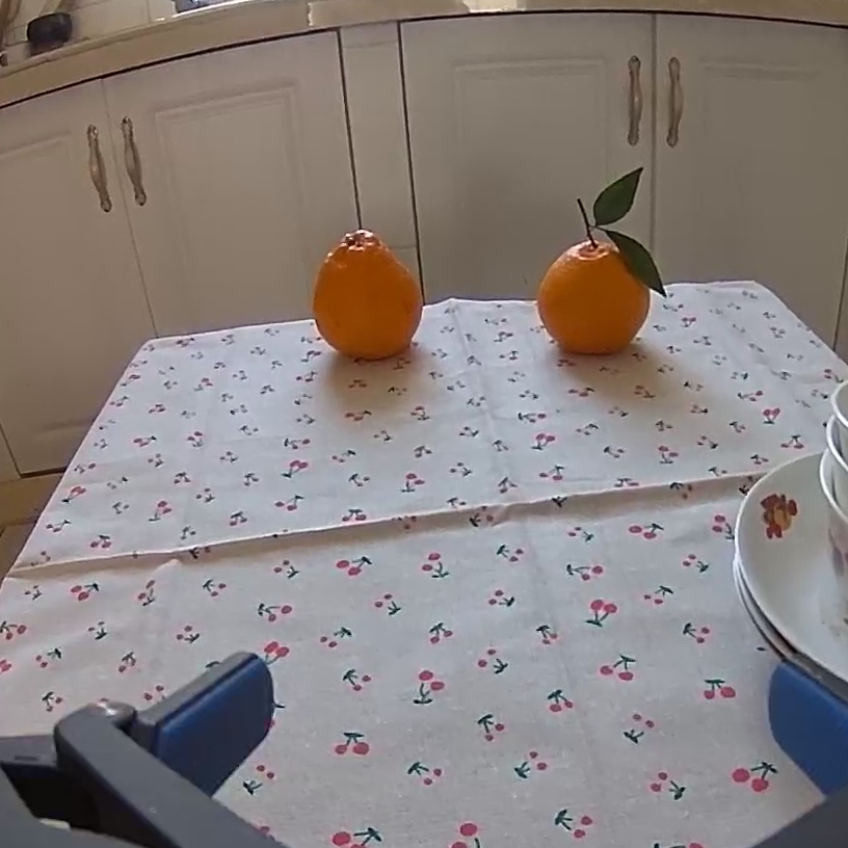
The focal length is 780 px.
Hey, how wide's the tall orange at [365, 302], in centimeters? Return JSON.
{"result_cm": 8.9}
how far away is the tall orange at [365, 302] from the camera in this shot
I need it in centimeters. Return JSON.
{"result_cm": 54.0}
